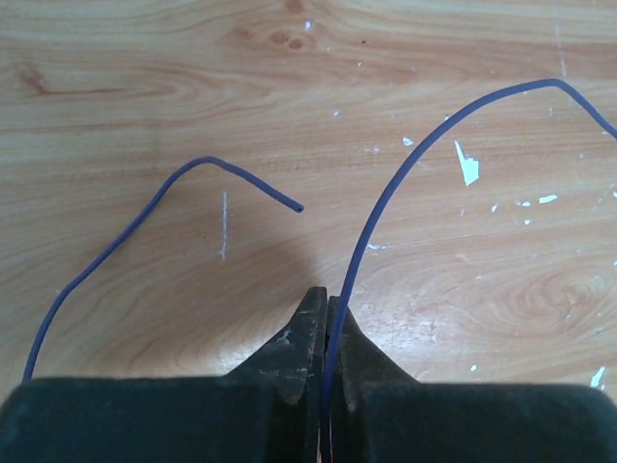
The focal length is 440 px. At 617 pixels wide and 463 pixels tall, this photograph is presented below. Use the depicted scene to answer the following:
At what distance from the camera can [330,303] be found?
0.13m

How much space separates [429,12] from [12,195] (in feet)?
0.47

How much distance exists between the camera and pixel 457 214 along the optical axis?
169 mm

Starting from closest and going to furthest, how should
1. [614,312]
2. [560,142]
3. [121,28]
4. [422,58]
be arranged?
[121,28] < [422,58] < [560,142] < [614,312]

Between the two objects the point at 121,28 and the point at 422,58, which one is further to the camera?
the point at 422,58

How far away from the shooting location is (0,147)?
127mm

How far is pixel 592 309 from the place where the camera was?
0.20 meters

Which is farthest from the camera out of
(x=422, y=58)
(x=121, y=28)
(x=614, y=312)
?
(x=614, y=312)

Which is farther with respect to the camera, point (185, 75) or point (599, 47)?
point (599, 47)

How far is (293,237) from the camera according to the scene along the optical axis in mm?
154

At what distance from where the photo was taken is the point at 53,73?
126 millimetres

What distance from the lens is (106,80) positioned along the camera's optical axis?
0.427 ft

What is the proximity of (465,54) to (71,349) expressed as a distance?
16.8cm

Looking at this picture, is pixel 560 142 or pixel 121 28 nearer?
pixel 121 28

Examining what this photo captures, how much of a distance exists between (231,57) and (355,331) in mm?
91

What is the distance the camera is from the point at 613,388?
21.2 cm

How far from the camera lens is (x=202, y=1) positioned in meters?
0.13

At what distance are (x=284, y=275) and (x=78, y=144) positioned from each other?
0.08 m

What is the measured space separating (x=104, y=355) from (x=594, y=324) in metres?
0.21

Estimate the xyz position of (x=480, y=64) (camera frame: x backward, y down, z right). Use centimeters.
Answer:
(-15.9, -6.1, 6.3)

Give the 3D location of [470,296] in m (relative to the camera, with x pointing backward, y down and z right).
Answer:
(-0.178, 0.027, 0.068)

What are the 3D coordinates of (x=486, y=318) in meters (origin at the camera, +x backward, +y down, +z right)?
(-0.182, 0.037, 0.076)

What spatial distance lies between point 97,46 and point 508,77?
0.14 m
